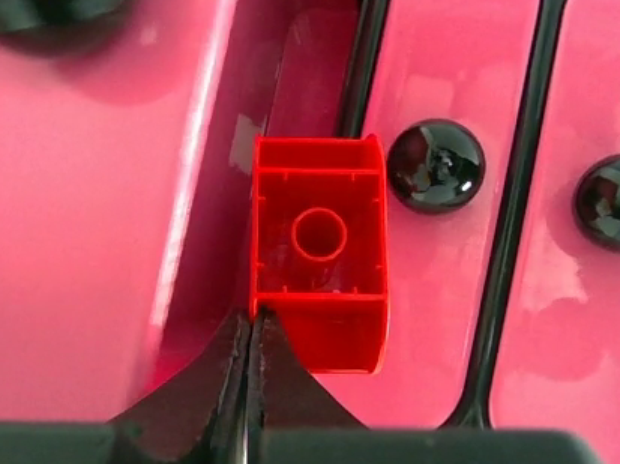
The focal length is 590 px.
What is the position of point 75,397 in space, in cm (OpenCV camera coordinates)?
(-3.8, 2.7, 9.2)

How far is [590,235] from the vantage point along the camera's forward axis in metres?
0.184

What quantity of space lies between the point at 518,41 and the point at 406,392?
0.406 feet

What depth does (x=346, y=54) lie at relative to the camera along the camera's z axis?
245 mm

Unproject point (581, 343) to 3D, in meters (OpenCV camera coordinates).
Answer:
(0.085, 0.035, 0.187)

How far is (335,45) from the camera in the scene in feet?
0.810

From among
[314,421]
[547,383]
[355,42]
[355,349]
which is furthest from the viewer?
[355,42]

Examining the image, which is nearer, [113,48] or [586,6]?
[113,48]

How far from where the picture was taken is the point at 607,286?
189mm

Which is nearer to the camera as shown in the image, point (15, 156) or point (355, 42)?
point (15, 156)

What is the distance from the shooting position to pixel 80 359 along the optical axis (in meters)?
0.093

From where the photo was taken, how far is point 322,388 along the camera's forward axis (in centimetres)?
9.2

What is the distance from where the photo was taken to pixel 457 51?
20.6 cm

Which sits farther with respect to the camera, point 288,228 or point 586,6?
point 586,6

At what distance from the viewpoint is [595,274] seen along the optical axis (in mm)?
190

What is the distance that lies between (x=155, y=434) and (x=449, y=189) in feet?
0.443

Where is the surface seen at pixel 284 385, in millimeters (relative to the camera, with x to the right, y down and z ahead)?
(-4, 24, 92)

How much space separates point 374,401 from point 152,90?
0.133m

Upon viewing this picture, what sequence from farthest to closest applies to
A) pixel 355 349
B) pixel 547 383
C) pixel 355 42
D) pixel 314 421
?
1. pixel 355 42
2. pixel 547 383
3. pixel 355 349
4. pixel 314 421

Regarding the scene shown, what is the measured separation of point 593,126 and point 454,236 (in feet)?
0.188

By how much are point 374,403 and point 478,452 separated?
0.166m

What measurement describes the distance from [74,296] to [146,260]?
1.4 centimetres

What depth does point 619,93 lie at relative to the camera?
198 mm
